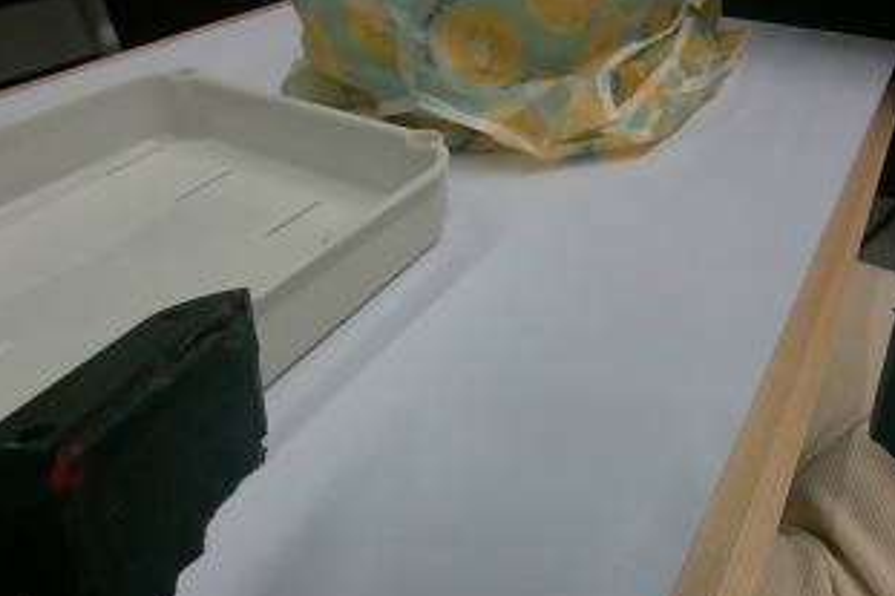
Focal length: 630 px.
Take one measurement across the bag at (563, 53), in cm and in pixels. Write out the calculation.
True size ~ 27.3 cm
Endpoints: (303, 53), (735, 53)
Size in pixels = 735 - 303 = 432 px
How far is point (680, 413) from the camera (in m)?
0.206
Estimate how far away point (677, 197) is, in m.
0.310
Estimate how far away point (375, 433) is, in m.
0.200
